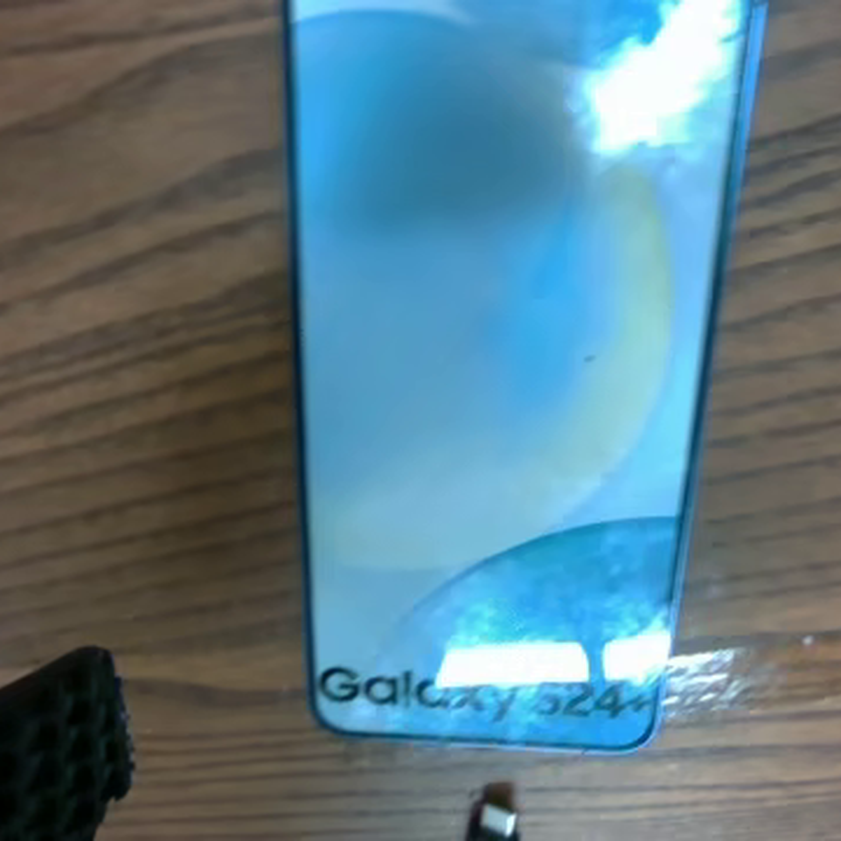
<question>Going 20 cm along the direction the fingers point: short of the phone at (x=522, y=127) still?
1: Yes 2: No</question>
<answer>2: No</answer>
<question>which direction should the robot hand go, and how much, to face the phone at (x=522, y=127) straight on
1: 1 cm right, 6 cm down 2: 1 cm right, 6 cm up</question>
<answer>2: 1 cm right, 6 cm up</answer>
